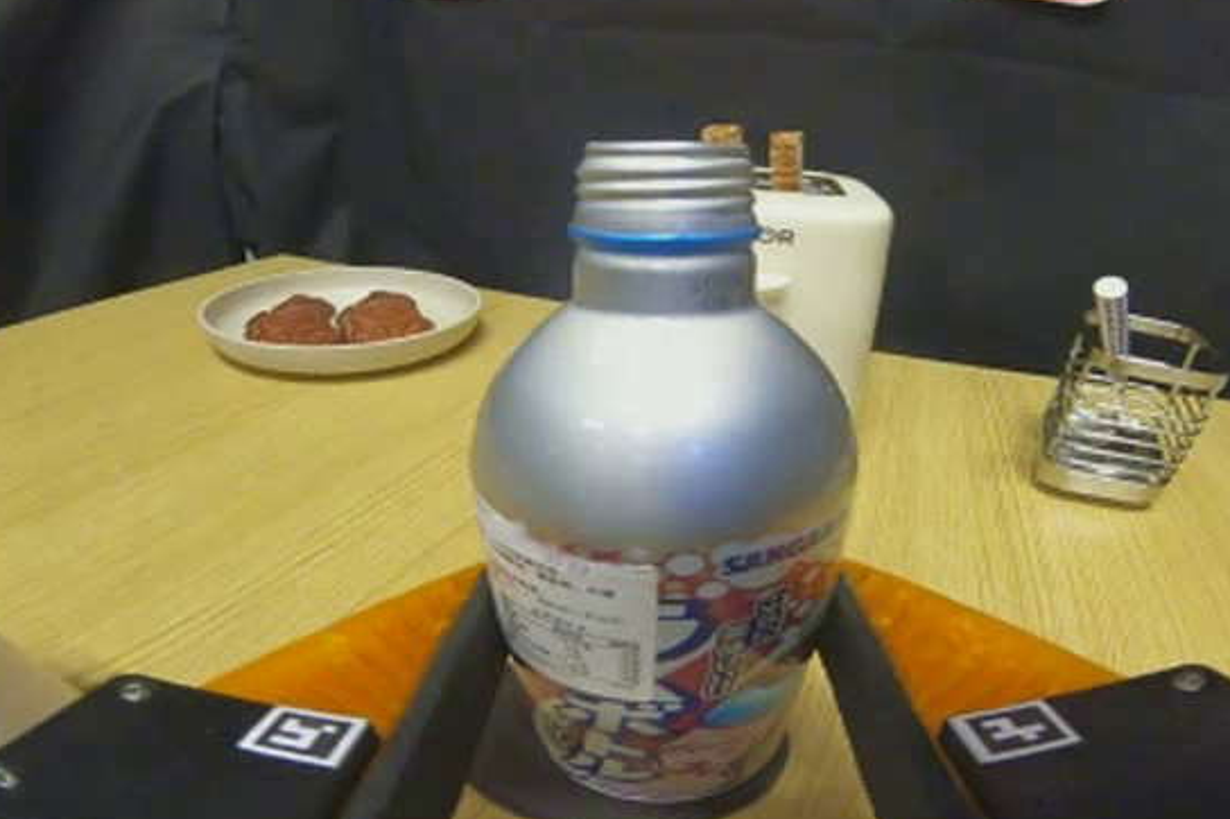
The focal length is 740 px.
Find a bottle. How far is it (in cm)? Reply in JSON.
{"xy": [668, 419], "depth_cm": 10.0}
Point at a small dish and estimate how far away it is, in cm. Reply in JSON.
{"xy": [344, 283], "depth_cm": 61.2}
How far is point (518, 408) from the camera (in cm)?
10.9
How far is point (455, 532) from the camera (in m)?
0.305
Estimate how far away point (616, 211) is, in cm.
10.5
